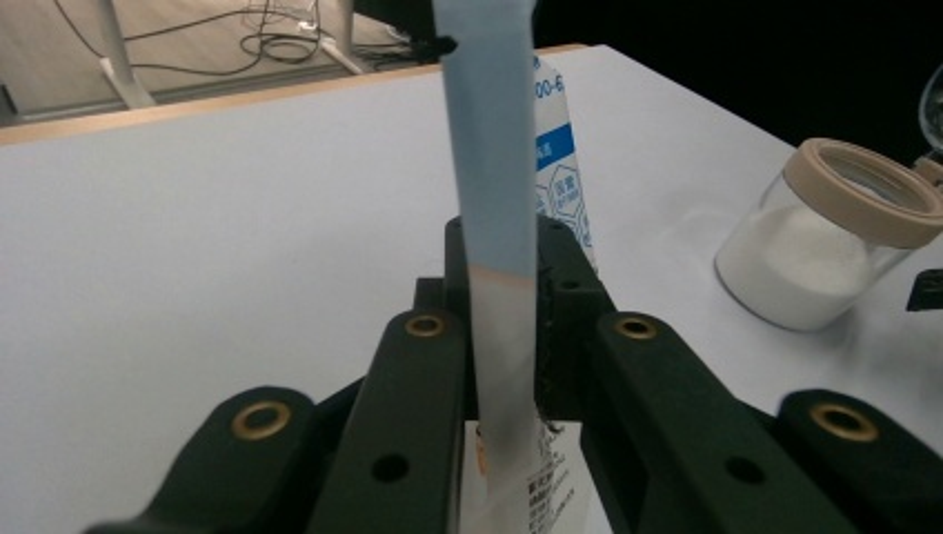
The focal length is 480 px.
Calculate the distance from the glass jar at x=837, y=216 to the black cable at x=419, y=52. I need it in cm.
Straight line: 203.8 centimeters.
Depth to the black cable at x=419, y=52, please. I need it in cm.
203.9 centimeters, roughly.
